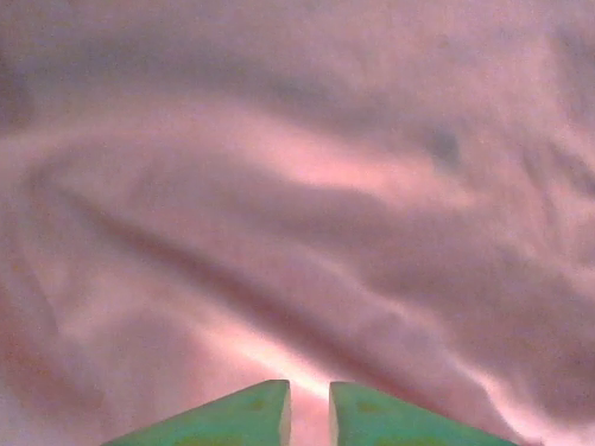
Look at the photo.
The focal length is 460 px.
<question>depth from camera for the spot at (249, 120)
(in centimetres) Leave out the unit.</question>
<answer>19.0</answer>
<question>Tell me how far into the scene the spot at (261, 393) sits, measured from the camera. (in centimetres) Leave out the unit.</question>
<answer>8.2</answer>
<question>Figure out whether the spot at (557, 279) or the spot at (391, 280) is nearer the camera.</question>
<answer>spot at (391, 280)</answer>
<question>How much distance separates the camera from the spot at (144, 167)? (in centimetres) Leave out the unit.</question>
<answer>17.4</answer>
